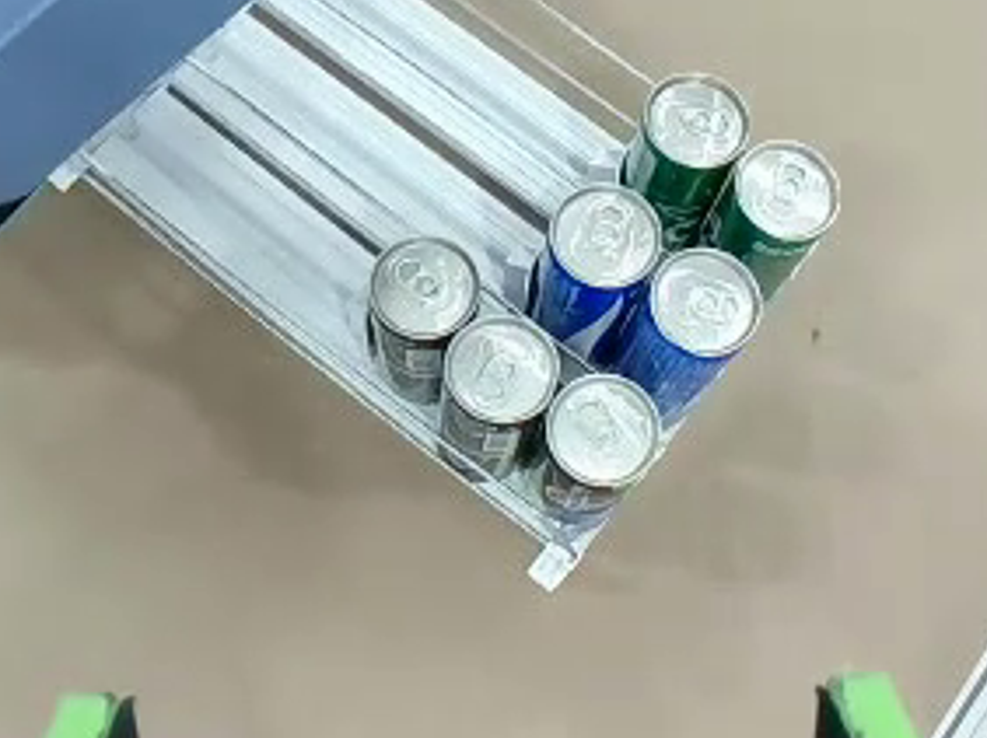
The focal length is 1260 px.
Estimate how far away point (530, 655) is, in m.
0.645
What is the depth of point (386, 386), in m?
0.673
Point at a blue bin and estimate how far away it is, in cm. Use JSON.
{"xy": [61, 29], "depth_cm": 42.5}
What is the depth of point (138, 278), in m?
0.696
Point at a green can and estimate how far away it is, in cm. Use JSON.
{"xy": [691, 141], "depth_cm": 58.6}
